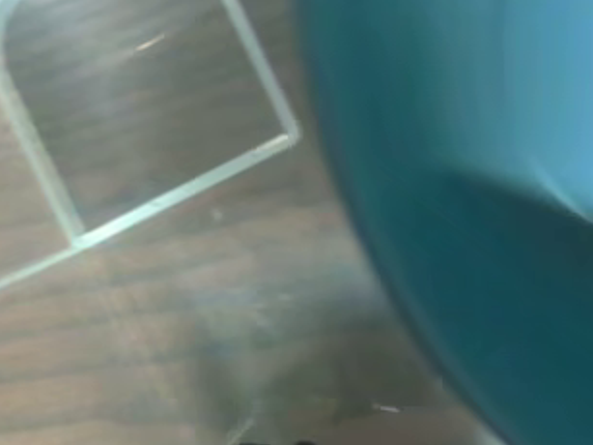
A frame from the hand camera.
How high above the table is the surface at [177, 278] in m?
Roughly 0.000m
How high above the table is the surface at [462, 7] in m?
Roughly 0.020m
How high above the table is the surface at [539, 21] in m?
Roughly 0.017m
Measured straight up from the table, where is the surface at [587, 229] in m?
Roughly 0.017m
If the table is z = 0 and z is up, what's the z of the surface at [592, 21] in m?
Roughly 0.017m
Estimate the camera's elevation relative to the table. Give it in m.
Roughly 0.172m
